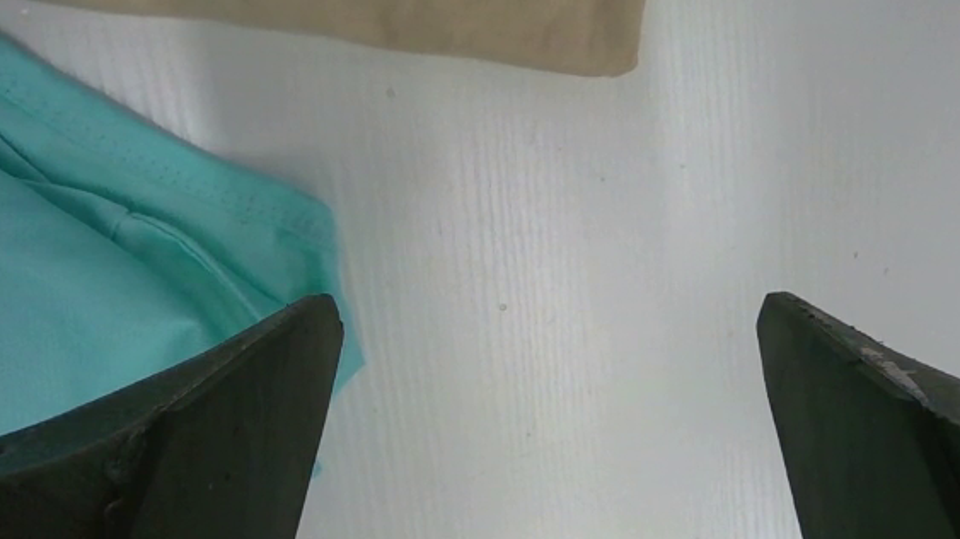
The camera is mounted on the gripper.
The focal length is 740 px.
Operator: Must the jaws be moved left so they line up with the teal cloth at (55, 249)? (yes/no)
Robot: Yes.
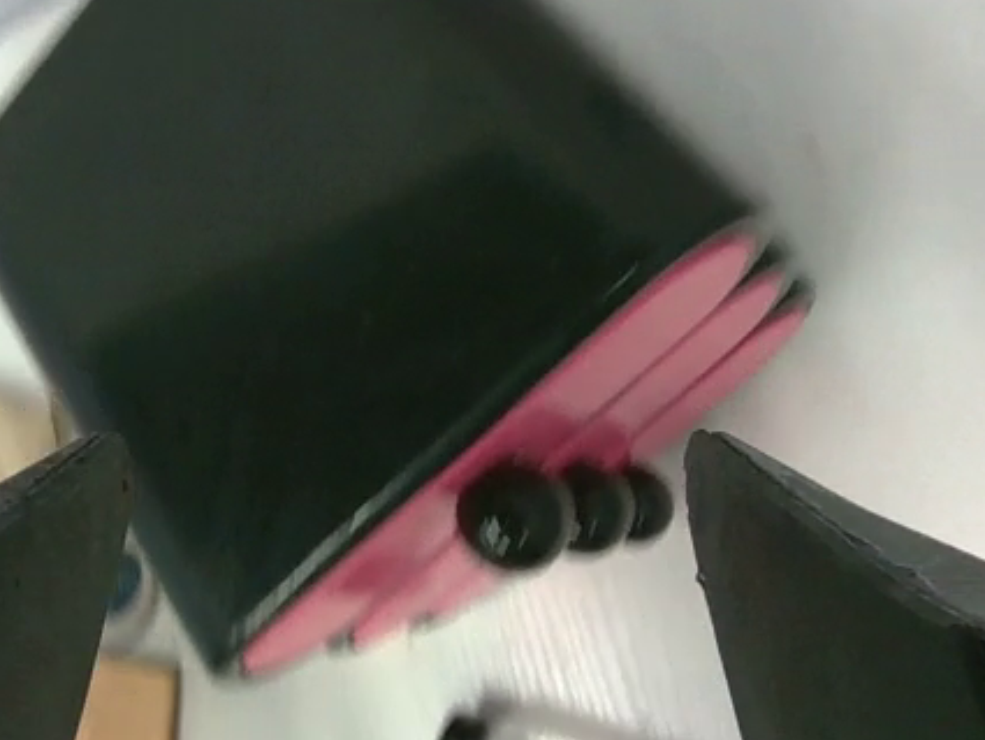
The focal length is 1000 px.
Operator: Must the jaws be moved left so they line up with the round black knob at (513, 509)? (yes/no)
Robot: No.
